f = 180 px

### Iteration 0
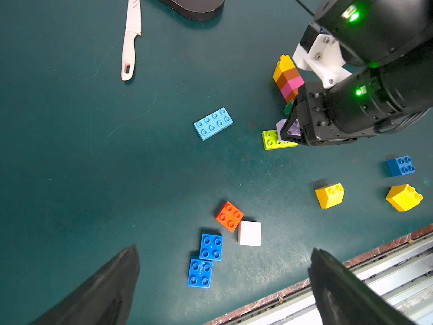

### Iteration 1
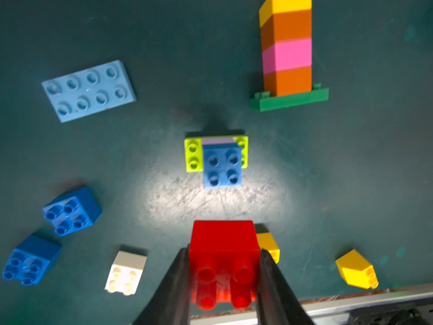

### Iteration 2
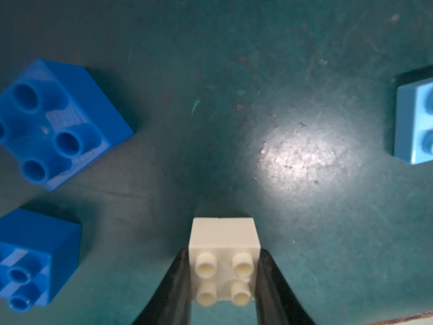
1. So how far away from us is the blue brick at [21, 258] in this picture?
8.2 cm.
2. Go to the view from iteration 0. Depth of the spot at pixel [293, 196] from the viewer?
30.8 cm.
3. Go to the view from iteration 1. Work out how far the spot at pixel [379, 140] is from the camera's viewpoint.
20.0 cm.
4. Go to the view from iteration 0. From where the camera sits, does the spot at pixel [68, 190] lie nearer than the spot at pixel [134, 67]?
Yes.
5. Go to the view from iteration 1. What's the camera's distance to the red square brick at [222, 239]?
8.0 cm.
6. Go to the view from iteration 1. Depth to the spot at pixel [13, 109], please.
16.1 cm.
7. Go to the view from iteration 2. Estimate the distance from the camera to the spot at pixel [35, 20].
6.7 cm.
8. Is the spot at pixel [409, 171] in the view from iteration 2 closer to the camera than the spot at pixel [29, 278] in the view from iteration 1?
Yes.
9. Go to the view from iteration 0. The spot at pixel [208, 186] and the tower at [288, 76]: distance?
23.4 cm.
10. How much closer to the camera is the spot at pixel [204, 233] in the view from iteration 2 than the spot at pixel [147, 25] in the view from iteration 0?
27.4 cm.
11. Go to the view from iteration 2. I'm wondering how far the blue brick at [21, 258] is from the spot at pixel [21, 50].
7.9 cm.
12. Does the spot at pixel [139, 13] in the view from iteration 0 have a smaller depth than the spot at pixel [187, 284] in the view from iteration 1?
No.
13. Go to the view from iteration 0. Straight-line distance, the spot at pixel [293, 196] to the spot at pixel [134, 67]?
35.5 cm.
